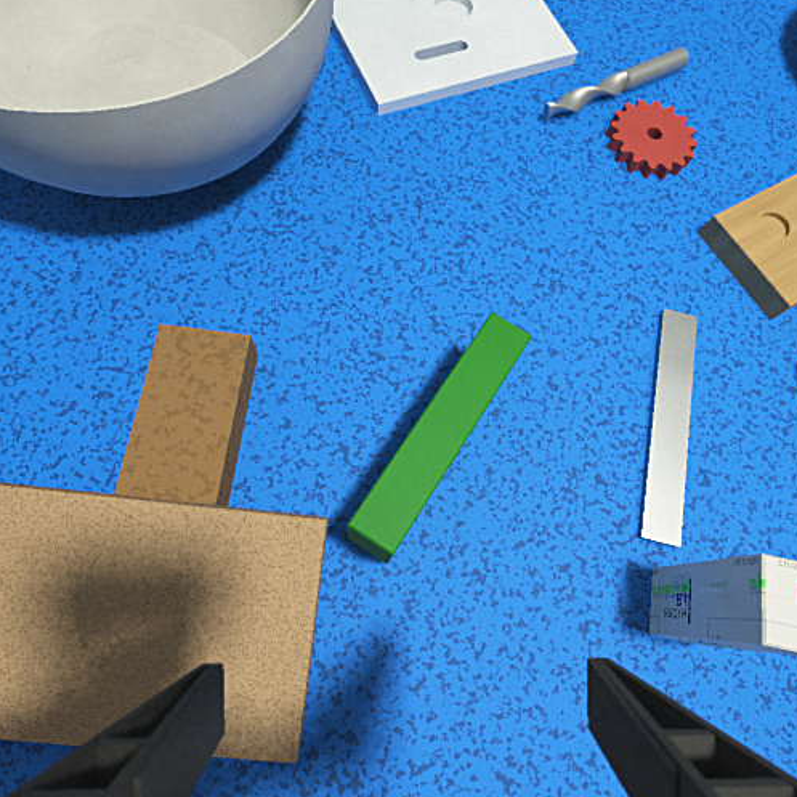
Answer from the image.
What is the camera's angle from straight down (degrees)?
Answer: 21
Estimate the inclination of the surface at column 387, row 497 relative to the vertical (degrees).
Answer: 90
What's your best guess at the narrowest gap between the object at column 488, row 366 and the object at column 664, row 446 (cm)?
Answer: 7.5
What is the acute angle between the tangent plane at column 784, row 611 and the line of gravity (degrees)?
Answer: 90
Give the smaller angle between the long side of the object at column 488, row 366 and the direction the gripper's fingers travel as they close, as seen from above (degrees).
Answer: 57
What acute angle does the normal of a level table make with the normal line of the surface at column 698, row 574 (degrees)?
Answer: 90
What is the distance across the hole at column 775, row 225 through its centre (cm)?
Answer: 1.7
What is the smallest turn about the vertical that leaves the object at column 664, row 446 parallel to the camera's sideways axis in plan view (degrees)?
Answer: 76
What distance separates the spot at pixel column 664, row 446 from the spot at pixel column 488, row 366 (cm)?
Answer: 10.6
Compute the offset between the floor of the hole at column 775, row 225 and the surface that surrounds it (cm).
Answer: 0.3
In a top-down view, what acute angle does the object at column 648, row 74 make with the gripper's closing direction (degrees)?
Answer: 30
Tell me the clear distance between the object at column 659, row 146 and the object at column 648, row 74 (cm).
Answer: 1.0
